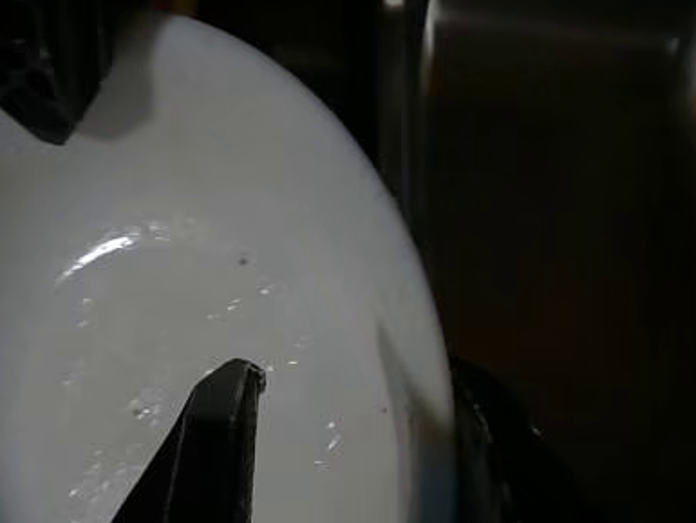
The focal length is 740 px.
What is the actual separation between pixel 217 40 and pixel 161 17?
0.011m

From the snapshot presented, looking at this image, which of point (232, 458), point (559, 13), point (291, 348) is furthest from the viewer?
point (559, 13)

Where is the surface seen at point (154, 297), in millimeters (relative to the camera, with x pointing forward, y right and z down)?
(147, -40, 7)

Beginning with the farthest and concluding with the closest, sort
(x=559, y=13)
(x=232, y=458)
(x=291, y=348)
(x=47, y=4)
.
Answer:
(x=559, y=13) → (x=291, y=348) → (x=47, y=4) → (x=232, y=458)

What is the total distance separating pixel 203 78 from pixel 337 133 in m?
0.030

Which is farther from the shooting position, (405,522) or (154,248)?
(154,248)

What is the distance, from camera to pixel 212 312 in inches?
5.60

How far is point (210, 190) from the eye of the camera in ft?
0.441

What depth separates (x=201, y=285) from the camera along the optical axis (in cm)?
14.3

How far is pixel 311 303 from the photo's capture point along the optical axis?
12.8 centimetres

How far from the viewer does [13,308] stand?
0.515 feet

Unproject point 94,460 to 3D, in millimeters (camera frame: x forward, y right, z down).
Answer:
(150, -54, 43)

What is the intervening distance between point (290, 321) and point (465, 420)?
0.054m

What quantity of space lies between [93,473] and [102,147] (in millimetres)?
69

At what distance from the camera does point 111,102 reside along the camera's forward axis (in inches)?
5.07

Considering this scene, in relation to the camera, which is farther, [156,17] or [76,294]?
[76,294]

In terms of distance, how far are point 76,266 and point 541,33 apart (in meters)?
0.371

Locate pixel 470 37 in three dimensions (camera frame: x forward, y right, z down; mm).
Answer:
(457, 74, -137)

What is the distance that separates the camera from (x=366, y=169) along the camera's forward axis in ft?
0.324

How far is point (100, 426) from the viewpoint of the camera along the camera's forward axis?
150mm

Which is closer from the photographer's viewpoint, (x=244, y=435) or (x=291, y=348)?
(x=244, y=435)

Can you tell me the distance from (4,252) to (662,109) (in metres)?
0.422

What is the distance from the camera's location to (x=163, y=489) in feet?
0.248
